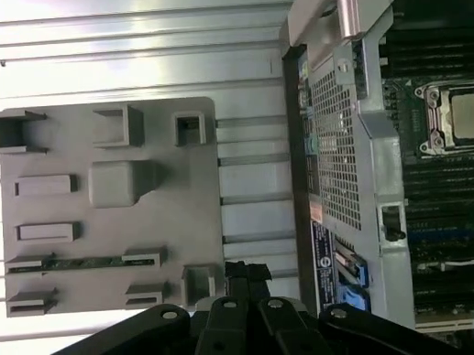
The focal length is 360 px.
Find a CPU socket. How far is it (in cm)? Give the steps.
Pixel: (468, 112)
Endpoints: (463, 80), (470, 152)
Span in pixels = √((470 - 463)² + (152 - 80)²) = 72 px
Actual span ≈ 7.2 cm
Depth = focal length × actual span / span in pixels = 360 × 7.2 / 72 = 36.0 cm
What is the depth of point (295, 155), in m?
0.357
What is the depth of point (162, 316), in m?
0.111
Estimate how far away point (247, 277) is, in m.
0.152
